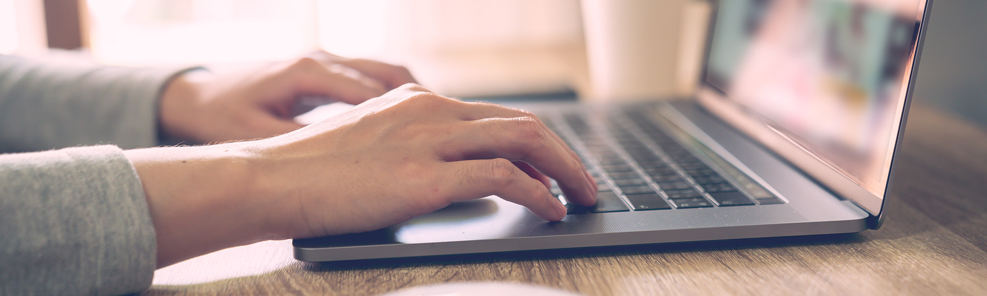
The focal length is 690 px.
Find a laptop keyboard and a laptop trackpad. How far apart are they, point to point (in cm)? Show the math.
Laptop keyboard: pixel (645, 167), depth: about 34.9 cm
Laptop trackpad: pixel (465, 222), depth: about 26.5 cm
Gap across the image: about 9.0 cm
Depth gap = 34.9 - 26.5 = 8.4 cm
Total distance = sqrt(gap across the image^2 + depth gap^2) = sqrt(9.0^2 + 8.4^2) = 12.3 cm
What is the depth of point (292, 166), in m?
0.26
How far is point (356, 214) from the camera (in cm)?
25.3
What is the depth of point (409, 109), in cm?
28.8
